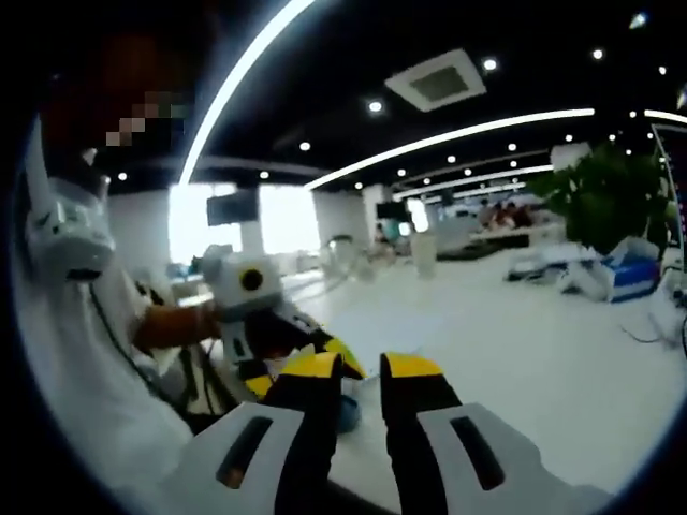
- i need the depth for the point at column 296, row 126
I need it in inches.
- 130.1 inches, roughly.
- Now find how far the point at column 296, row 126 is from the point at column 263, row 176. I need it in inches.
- 79.3 inches or so.
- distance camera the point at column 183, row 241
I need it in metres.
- Roughly 3.488 metres from the viewpoint.
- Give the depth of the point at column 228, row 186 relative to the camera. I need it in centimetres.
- The depth is 429.0 centimetres.
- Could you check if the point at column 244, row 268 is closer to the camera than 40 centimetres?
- yes
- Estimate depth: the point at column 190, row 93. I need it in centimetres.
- Depth: 171.0 centimetres.
